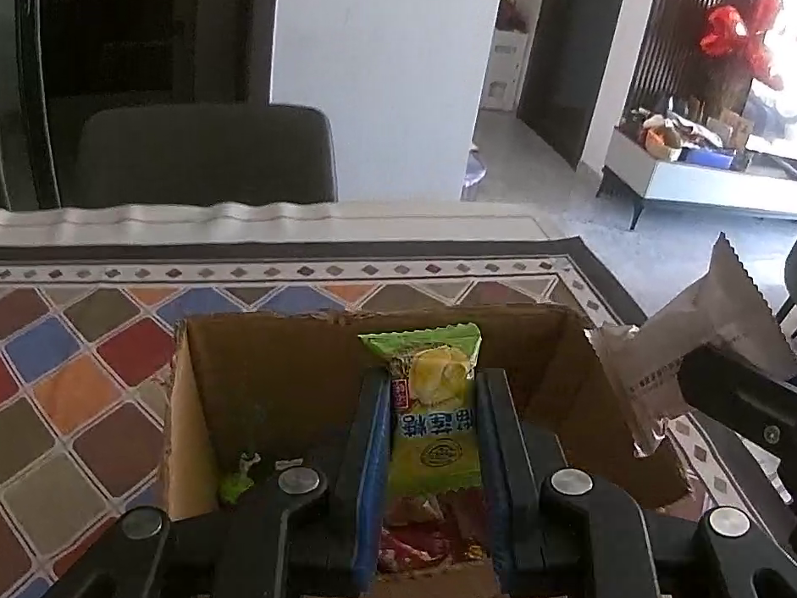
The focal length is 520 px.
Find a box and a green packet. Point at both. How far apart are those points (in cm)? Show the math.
Box: at (301, 365), depth: about 28.1 cm
Green packet: at (432, 365), depth: about 11.6 cm
Offset in the image plane: about 8.3 cm
Depth offset = 28.1 - 11.6 = 16.5 cm
Distance = sqrt(offset in the image plane^2 + depth offset^2) = sqrt(8.3^2 + 16.5^2) = 18.5 cm
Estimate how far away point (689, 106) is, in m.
2.421
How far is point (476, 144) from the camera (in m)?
3.035
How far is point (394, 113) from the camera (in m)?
1.421
